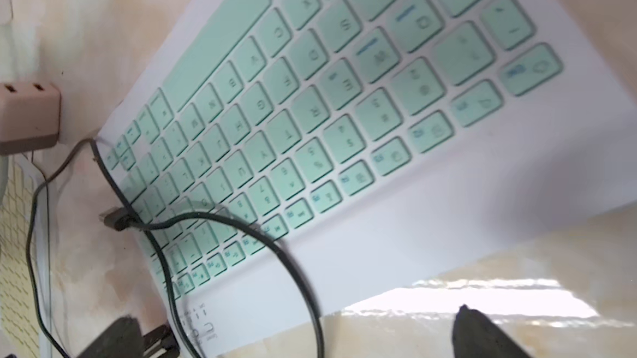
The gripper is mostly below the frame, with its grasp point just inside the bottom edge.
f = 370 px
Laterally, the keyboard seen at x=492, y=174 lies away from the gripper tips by 65 millimeters to the right.
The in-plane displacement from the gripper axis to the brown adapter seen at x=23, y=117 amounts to 198 millimeters to the left and 25 millimeters down.
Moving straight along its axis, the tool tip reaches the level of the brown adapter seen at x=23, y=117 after 176 millimeters.
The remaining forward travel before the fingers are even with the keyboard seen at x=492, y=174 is 41 millimeters.
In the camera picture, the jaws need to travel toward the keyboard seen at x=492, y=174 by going up.
